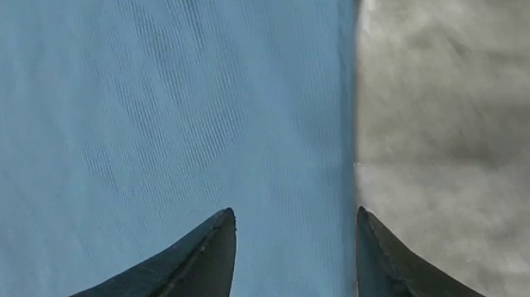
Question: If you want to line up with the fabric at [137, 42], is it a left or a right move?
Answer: left

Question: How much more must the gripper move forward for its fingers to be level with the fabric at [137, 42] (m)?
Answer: approximately 0.090 metres

